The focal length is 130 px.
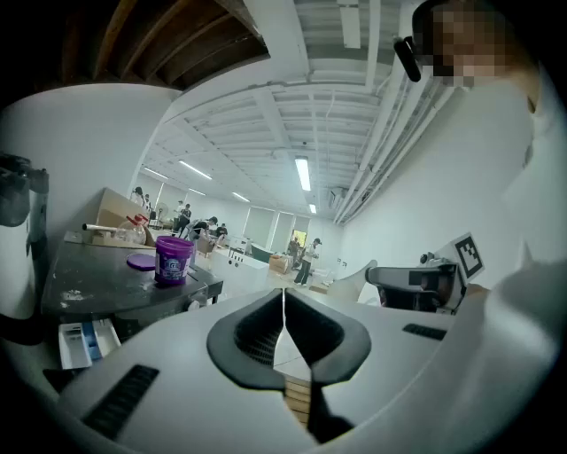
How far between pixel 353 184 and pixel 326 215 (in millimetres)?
2556

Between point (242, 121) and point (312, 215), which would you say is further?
point (312, 215)

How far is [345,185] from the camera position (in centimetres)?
287.9

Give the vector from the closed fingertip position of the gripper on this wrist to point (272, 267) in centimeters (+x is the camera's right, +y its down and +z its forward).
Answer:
(-36.1, 149.9, 457.5)

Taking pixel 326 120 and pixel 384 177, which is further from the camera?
pixel 384 177

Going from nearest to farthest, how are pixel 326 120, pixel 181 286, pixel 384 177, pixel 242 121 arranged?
pixel 181 286 < pixel 326 120 < pixel 384 177 < pixel 242 121

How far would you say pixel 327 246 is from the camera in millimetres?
4489

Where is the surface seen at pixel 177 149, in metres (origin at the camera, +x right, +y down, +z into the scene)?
(-2.738, -1.965, 2.713)

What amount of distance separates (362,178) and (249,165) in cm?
256.0

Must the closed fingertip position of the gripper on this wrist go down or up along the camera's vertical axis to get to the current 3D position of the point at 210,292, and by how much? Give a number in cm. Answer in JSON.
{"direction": "down", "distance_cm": 57.0}

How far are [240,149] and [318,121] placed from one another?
1666 millimetres

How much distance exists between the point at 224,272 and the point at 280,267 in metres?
2.082

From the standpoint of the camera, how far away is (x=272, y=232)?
16.469 ft

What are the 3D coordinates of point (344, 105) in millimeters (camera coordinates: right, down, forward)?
(674, -1299, 1094)

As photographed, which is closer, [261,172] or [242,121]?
[242,121]

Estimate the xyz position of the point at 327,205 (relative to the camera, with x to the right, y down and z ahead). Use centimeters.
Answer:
(154.8, -65.4, 444.3)

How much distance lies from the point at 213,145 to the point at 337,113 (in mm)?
2460

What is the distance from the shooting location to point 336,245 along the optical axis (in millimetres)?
4407

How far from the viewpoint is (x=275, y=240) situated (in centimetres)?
501.9

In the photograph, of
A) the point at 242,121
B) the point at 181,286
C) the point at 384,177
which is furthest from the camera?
the point at 242,121

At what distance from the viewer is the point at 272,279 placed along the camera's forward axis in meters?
3.920

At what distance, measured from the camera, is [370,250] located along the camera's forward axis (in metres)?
2.018

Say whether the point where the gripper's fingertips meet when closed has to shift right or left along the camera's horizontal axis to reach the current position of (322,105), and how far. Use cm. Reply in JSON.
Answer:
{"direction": "right", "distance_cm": 43.5}

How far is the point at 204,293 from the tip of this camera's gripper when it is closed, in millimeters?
578

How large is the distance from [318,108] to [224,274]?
367.6 cm

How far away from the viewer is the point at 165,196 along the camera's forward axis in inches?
155.43

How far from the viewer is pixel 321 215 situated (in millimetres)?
4626
